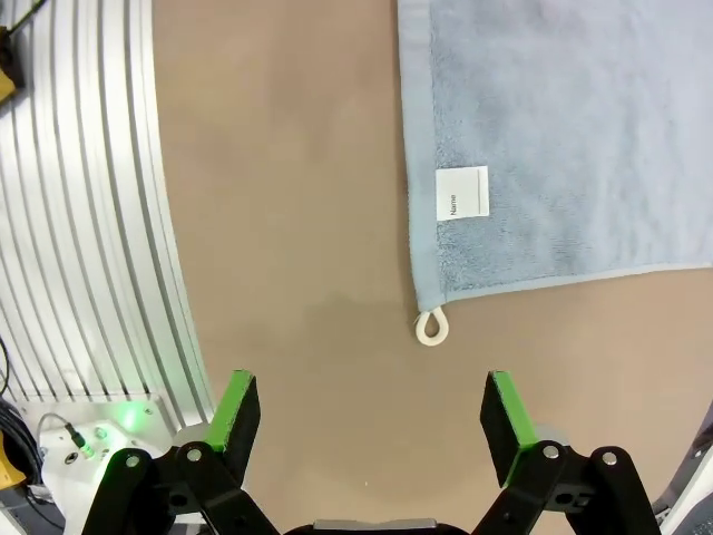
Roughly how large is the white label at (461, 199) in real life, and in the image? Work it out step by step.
Real span ≈ 2.9 cm
Endpoints: (460, 168), (463, 216)
Apparent span = √((463 − 460)² + (216 − 168)²) = 48 px
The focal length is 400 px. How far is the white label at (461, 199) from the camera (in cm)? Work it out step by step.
Distance = focal length × real span / apparent span = 400 × 2.9 / 48 = 24.2 cm
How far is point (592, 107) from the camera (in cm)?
22.4
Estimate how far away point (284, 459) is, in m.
0.290
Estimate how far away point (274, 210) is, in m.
0.224
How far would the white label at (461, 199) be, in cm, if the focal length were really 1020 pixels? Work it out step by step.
Distance = focal length × real span / apparent span = 1020 × 2.9 / 48 = 61.6 cm
